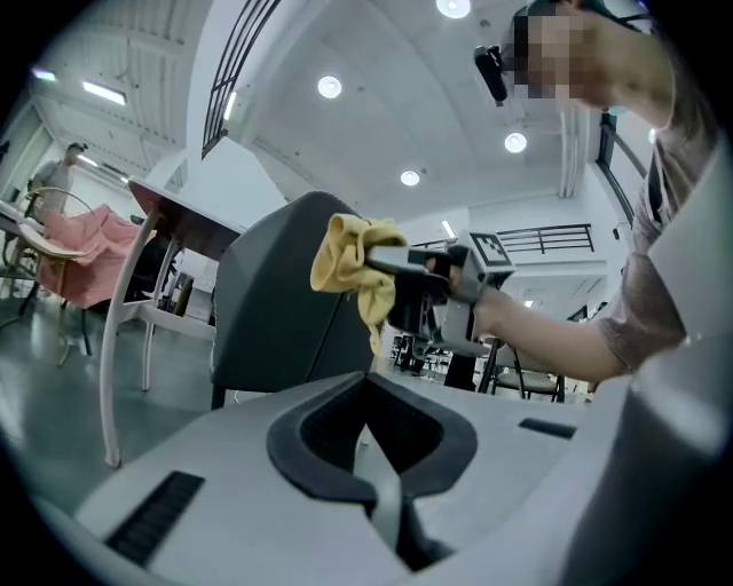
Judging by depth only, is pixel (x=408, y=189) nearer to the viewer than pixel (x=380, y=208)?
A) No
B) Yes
B
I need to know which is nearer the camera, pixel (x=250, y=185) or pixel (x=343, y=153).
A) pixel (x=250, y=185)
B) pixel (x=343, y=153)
A
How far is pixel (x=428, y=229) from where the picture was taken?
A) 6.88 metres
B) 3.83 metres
A
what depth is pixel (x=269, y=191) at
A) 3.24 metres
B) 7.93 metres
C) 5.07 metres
A
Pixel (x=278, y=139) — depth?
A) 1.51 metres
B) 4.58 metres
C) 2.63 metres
B
